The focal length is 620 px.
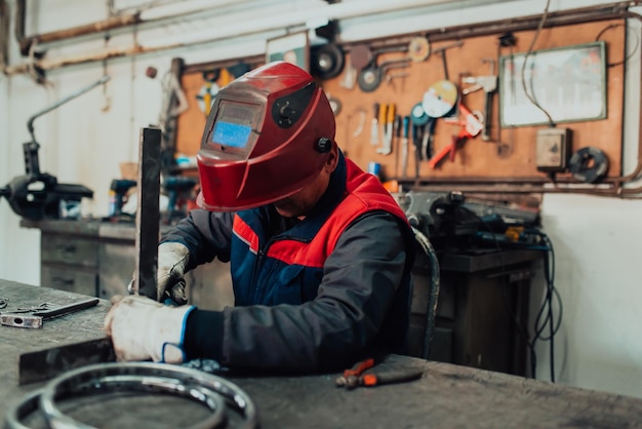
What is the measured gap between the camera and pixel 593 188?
2.49 meters

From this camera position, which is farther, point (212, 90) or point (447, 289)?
point (212, 90)

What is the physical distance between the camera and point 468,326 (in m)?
2.21

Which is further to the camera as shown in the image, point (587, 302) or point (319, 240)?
point (587, 302)

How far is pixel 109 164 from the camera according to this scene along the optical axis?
4309mm

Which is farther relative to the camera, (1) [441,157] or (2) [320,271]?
(1) [441,157]

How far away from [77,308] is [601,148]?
2017 millimetres

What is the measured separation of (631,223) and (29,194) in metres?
2.89

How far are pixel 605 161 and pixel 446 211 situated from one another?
2.37 ft

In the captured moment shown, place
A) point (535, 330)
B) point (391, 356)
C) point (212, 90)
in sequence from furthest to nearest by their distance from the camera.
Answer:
point (212, 90) → point (535, 330) → point (391, 356)

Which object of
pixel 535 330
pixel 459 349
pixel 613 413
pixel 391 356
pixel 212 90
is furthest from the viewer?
pixel 212 90

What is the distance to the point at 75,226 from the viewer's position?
316cm

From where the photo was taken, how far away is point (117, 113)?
425 centimetres

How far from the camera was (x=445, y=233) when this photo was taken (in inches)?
87.2

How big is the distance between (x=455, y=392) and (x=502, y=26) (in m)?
2.06

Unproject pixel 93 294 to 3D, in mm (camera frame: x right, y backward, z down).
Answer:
(-1158, -3184, 405)

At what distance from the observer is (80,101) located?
4.50 meters

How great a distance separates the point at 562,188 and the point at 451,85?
2.15 feet

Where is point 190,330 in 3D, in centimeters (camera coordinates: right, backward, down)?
(-22, -104, 19)

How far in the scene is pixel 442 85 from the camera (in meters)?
2.79

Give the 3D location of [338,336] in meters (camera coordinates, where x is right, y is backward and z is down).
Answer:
(0.03, -1.07, 0.21)

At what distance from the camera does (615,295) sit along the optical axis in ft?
8.16

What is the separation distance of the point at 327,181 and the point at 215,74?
2.46 metres
